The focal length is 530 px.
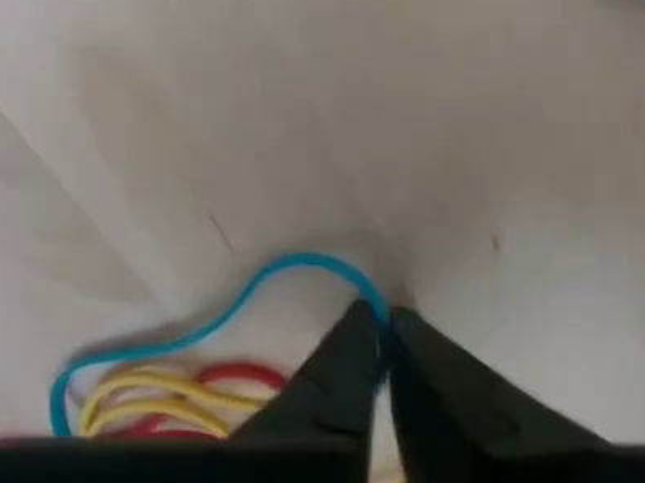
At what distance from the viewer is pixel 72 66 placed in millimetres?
83

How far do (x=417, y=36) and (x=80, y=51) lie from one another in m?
0.052

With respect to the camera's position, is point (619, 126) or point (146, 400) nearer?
point (619, 126)

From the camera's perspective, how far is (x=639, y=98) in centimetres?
8.0

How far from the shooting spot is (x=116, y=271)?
10.4cm

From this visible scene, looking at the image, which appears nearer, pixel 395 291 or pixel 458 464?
pixel 458 464

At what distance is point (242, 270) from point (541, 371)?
66 mm

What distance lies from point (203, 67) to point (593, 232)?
0.072 m

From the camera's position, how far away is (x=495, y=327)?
0.105 meters

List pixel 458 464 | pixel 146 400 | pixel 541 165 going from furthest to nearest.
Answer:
pixel 146 400 > pixel 541 165 > pixel 458 464

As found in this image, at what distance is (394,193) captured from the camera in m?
0.091

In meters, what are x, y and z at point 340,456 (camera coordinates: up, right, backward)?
(-0.014, 0.001, -0.035)

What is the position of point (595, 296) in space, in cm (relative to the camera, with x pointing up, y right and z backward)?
(-1.0, 5.2, -10.0)

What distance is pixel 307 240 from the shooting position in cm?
9.7

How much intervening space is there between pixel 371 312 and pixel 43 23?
73 millimetres

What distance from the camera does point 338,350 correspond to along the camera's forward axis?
3.24 inches

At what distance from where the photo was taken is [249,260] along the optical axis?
3.94 inches
